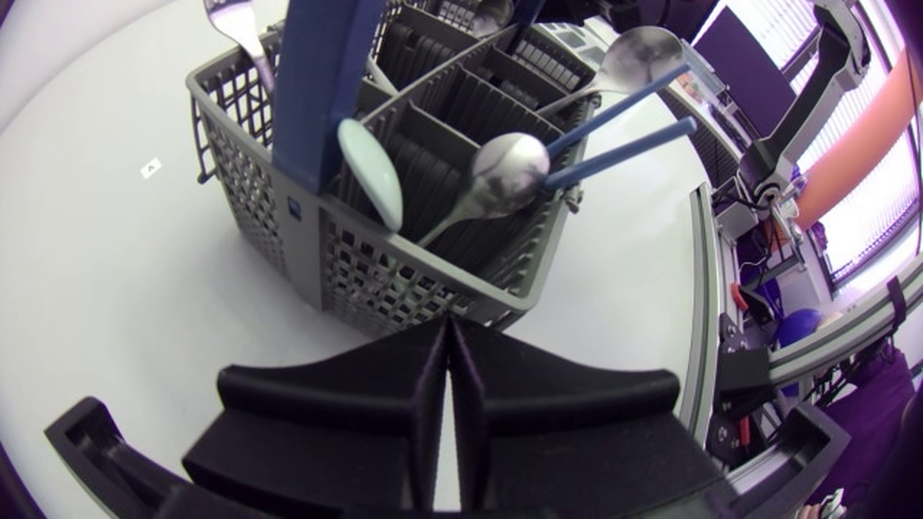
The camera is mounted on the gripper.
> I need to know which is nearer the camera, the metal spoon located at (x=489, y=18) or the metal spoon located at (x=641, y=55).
The metal spoon located at (x=641, y=55).
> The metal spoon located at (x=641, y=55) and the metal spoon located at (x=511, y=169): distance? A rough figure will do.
5 in.
